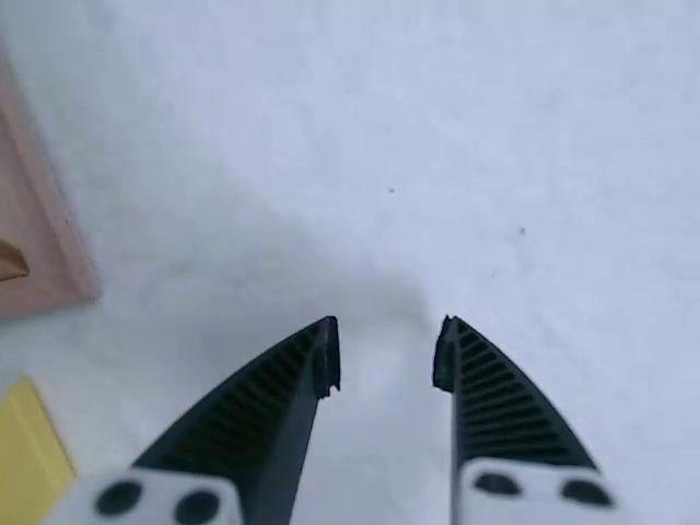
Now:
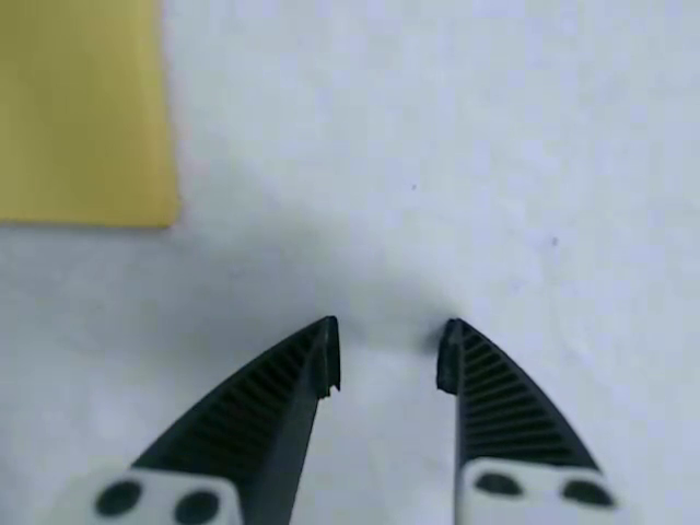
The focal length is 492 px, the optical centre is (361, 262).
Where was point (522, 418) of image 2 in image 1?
on the gripper
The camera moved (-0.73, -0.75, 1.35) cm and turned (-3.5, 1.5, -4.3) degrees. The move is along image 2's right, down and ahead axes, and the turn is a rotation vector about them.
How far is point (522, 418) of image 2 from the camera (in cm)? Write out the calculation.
Match in image 1: it moves with the camera, so can't triangulate
Estimated depth ≈ 9.3 cm
